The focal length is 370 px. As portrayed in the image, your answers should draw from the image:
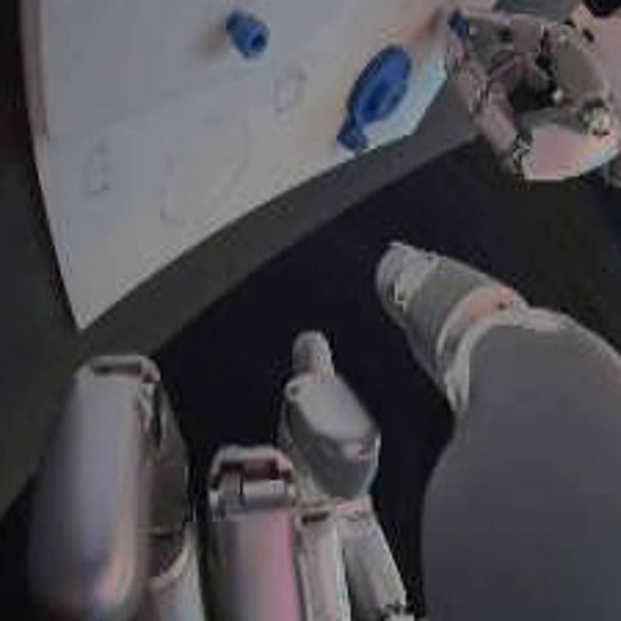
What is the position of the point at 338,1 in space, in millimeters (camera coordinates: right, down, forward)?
(7, -138, 190)

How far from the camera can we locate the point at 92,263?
18.7 cm

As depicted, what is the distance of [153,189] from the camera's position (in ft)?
0.63

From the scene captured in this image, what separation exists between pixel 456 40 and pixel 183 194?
0.22m

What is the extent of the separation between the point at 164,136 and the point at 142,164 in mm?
14

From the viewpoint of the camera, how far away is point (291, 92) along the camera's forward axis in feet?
0.74

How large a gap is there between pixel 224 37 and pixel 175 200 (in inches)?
3.12

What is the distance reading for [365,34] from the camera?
231mm

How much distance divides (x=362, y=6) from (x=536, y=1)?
1.153ft

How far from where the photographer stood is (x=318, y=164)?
0.32m

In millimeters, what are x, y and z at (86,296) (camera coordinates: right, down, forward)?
(-125, -11, 198)

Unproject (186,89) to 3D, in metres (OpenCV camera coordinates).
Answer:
(-0.059, -0.081, 0.164)

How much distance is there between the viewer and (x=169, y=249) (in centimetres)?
23.8

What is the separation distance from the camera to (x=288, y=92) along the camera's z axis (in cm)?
22.1

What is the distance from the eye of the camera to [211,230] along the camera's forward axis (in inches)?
10.33

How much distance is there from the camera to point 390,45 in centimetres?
26.2
